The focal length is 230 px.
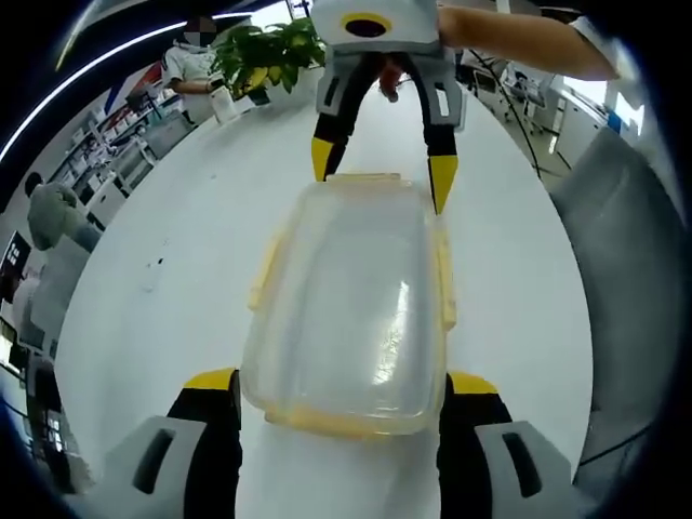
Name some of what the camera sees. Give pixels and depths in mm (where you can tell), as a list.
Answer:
- white desk [184,250]: 285 mm
- plant [265,54]

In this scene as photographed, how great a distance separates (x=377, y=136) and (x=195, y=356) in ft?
1.396

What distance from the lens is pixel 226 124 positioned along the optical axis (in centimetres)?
63.5

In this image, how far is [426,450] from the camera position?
0.397ft

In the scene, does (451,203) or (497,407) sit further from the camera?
(451,203)

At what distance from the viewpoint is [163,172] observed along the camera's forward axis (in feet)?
1.787

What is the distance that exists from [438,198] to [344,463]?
0.213 metres

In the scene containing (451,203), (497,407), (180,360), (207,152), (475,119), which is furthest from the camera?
(207,152)

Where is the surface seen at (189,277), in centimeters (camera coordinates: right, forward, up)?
(-20.0, 25.2, -1.3)

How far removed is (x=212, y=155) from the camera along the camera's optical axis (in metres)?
0.474

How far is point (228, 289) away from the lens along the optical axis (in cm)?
23.0

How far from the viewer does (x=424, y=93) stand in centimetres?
11.7

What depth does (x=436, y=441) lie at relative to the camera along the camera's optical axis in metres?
0.124

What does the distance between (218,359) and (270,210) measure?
0.195m

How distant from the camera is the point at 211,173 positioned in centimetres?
40.7

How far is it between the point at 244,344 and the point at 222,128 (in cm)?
79.3

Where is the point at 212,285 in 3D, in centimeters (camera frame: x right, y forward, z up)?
(-15.2, 23.7, -2.2)
